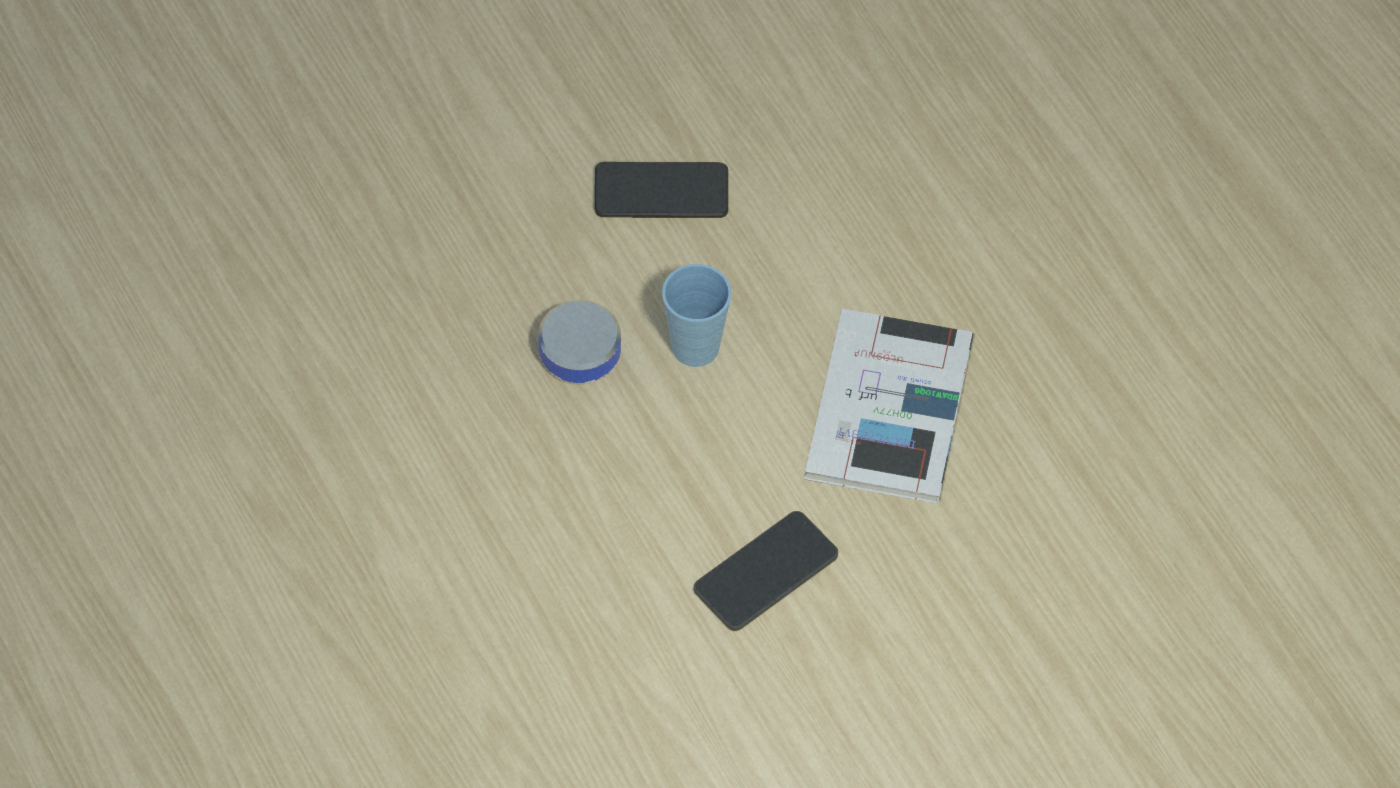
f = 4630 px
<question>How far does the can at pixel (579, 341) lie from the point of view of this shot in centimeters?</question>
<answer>475 cm</answer>
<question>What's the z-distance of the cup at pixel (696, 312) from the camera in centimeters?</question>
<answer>478 cm</answer>
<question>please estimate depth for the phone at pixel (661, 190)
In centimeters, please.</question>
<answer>488 cm</answer>
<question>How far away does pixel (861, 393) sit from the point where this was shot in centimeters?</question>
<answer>474 cm</answer>
